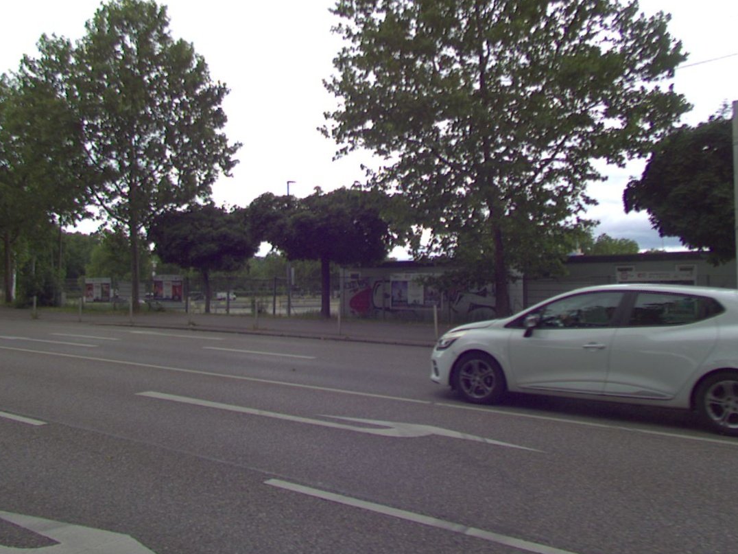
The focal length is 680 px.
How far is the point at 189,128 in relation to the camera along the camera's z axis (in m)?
29.8

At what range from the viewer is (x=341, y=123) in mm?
19662

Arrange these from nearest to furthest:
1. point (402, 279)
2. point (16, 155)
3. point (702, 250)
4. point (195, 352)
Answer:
point (195, 352), point (702, 250), point (402, 279), point (16, 155)

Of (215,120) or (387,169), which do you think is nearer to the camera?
(387,169)

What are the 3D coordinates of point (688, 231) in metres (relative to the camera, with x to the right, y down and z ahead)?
(7.79, -1.10, 17.49)

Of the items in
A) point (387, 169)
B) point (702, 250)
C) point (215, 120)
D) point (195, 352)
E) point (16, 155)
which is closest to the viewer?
point (195, 352)

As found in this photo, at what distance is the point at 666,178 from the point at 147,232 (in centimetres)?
2012

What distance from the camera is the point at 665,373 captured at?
7088 mm

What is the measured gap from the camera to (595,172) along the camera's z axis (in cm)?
1746

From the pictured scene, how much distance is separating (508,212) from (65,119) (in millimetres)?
17412

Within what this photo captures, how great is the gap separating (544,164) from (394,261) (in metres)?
7.19

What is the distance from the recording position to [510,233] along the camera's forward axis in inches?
799

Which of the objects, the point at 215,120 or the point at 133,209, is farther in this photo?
the point at 215,120

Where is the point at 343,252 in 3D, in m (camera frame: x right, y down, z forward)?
(-0.91, -0.81, 23.02)

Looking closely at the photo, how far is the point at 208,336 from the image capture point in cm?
1848

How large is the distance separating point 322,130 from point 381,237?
539cm

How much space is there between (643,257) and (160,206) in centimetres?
1868

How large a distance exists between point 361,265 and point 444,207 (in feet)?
20.0

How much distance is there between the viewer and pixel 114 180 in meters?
29.4

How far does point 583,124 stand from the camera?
17.9 meters

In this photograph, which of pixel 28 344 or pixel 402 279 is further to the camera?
pixel 402 279

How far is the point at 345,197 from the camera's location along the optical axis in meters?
24.3

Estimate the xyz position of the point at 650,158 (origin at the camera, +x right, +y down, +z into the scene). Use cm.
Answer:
(716, -295, 1810)
